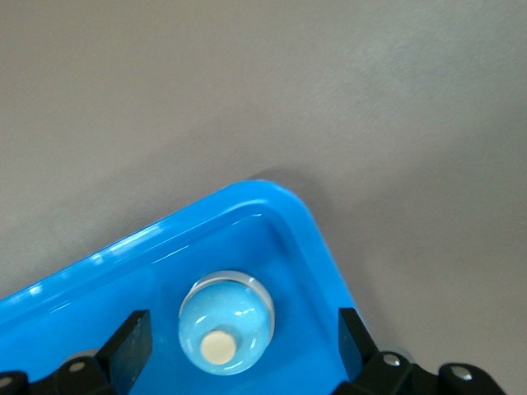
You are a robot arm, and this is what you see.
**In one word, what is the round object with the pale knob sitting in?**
Tray

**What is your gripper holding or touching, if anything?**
My gripper doesn't appear to be holding anything; its jaws are open.

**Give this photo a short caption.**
Light blue domed object in blue tray

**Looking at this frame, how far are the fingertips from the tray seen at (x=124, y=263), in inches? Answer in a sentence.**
The tray seen at (x=124, y=263) lies roughly 3.3 in from the fingertips.

